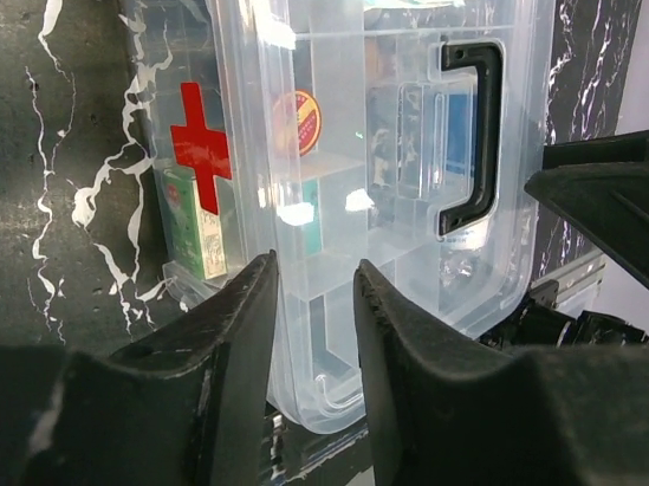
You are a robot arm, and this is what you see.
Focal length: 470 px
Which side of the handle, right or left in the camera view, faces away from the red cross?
Right.
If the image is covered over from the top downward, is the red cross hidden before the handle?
No.
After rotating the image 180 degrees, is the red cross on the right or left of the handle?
Right.
